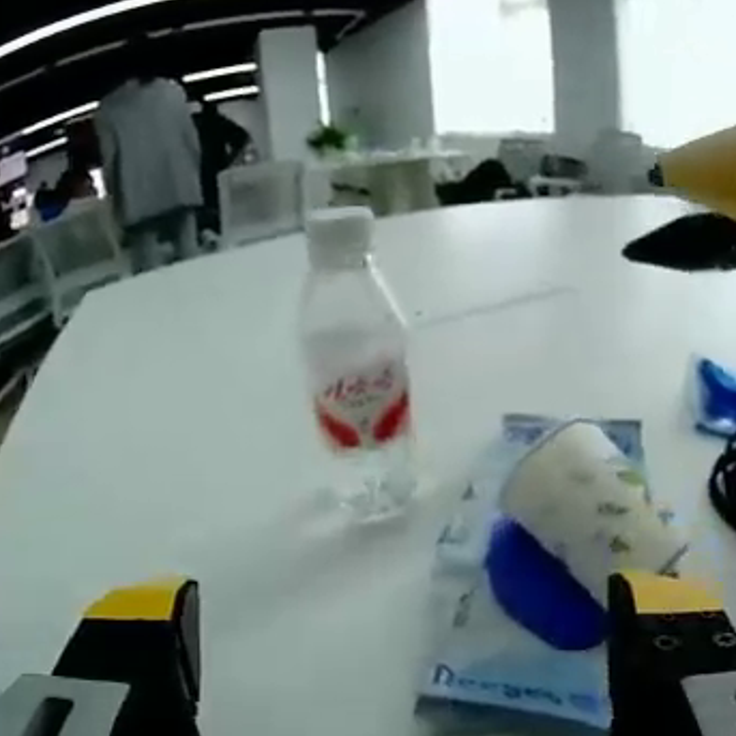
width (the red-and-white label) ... 4.6 cm
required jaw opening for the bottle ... 4.9 cm
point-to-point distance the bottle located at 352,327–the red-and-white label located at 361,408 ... 4.1 cm
